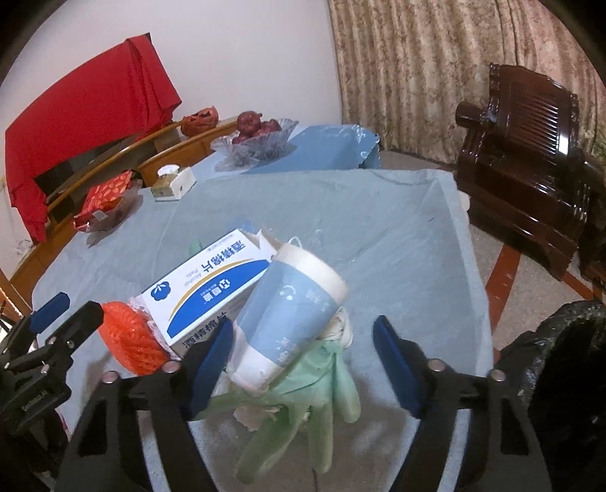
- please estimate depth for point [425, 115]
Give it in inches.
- 60.3in
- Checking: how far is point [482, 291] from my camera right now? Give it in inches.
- 6.7in
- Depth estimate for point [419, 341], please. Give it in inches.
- 6.8in
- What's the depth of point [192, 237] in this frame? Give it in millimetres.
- 368mm
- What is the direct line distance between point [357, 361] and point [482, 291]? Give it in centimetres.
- 13.6cm
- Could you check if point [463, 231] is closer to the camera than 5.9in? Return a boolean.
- false
